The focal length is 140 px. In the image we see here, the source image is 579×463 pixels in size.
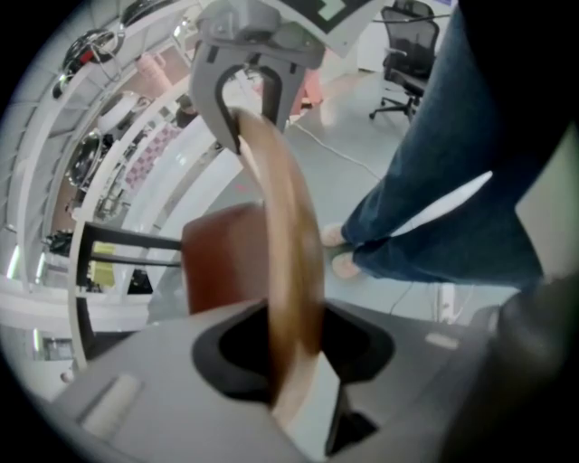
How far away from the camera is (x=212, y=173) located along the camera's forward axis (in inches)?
50.39

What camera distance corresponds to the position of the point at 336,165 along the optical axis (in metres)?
0.85

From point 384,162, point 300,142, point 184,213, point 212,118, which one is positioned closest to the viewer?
point 212,118

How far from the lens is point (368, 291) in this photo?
2.061 feet

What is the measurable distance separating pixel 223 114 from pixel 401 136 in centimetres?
140.4

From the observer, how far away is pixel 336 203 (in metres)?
0.80

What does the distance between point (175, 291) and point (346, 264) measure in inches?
49.50

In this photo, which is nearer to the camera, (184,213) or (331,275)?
(331,275)

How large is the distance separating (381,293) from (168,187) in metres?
1.45

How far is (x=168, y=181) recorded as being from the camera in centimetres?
72.2

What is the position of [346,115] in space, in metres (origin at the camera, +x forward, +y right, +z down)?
(0.966, 0.519, -1.069)

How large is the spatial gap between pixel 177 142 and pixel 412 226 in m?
1.89

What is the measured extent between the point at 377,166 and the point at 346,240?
595 millimetres

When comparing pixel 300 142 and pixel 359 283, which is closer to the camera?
pixel 359 283

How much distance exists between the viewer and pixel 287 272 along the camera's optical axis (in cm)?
7.0

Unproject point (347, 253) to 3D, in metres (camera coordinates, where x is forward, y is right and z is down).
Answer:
(0.687, 0.307, 0.118)

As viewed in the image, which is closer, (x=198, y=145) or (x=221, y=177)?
(x=198, y=145)

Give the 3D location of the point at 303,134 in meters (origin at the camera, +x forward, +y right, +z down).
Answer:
(0.988, 0.111, -0.813)

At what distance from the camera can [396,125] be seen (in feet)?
2.74

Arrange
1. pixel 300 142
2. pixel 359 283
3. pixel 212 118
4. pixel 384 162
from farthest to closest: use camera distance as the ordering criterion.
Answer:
pixel 300 142
pixel 384 162
pixel 359 283
pixel 212 118

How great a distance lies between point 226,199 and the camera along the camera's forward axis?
3.152 ft

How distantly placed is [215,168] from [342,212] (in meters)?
1.35

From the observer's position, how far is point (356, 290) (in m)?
0.65
